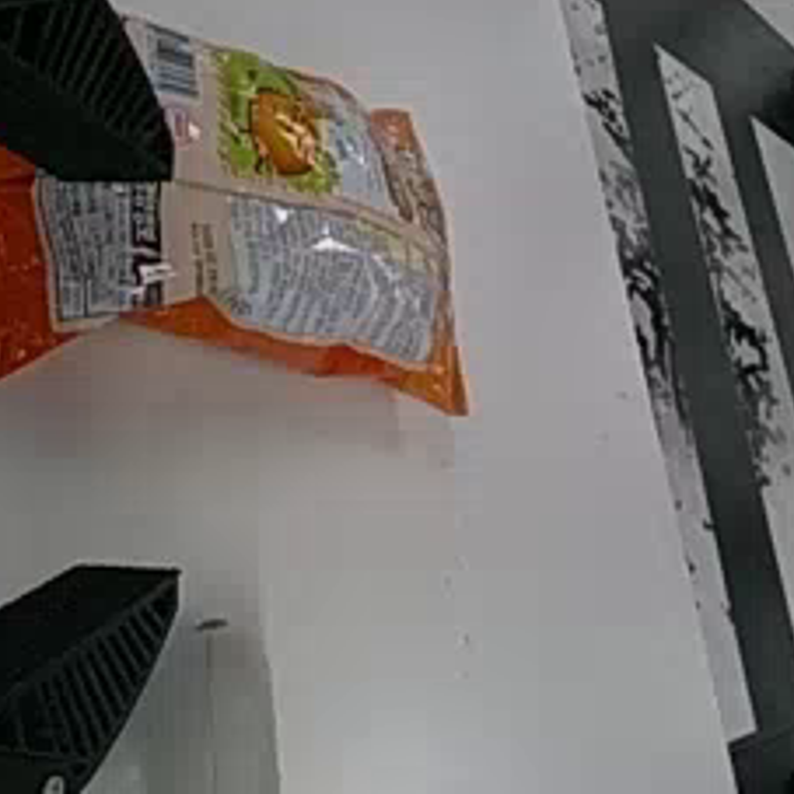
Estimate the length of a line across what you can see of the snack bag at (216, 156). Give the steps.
Actual size ≈ 12.3 cm
Edges: (205, 342), (223, 49)
Size in the image = sqrt((223 - 205)^2 + (342 - 49)^2) = 294 px
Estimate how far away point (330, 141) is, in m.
0.323
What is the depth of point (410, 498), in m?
0.381
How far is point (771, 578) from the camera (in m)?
2.138
